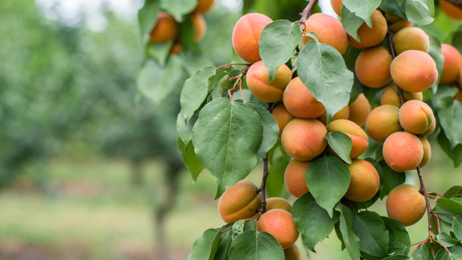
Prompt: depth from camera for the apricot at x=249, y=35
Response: 584 mm.

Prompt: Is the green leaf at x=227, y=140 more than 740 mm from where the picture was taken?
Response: No.

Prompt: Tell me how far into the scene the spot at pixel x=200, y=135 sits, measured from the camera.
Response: 524 mm.

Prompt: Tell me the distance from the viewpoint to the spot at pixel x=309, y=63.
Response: 511 mm.

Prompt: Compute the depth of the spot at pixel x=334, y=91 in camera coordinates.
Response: 505 mm.

